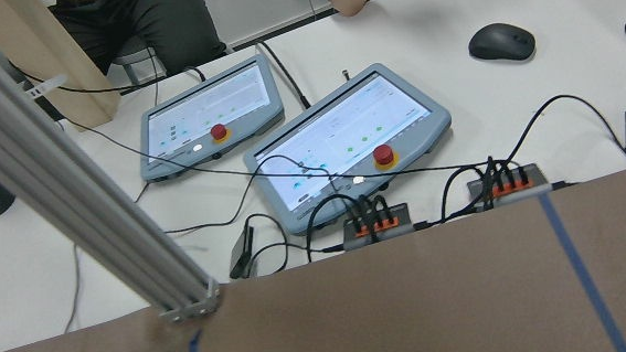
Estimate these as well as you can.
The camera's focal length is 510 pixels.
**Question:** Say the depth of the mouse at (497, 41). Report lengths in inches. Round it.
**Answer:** roughly 33 in

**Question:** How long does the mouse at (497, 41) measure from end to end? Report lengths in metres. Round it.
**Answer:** roughly 0.10 m

